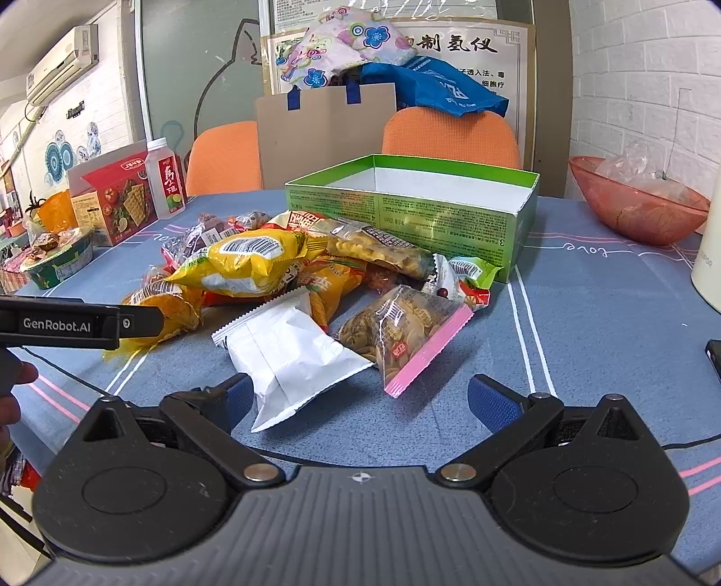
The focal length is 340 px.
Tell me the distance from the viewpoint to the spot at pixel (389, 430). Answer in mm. approximately 169 mm
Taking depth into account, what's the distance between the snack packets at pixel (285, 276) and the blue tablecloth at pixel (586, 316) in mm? approximately 238 mm
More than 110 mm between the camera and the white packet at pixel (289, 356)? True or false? true
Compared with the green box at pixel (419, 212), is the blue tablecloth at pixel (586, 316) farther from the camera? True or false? false
